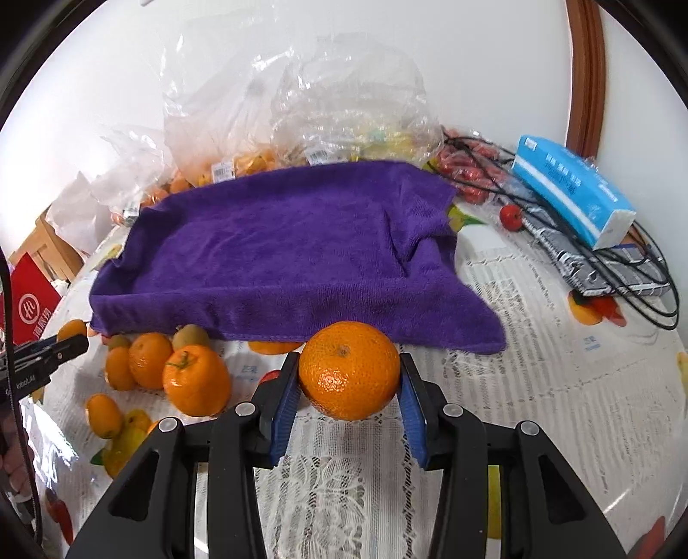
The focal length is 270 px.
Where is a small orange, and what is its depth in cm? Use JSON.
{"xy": [349, 369], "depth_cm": 9.6}
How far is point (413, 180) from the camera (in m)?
0.246
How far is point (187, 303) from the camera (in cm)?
15.9
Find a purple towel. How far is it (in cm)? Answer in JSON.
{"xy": [278, 255], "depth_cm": 22.8}
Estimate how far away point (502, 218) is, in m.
0.231
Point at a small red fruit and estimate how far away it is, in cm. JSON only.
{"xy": [510, 214], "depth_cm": 22.3}
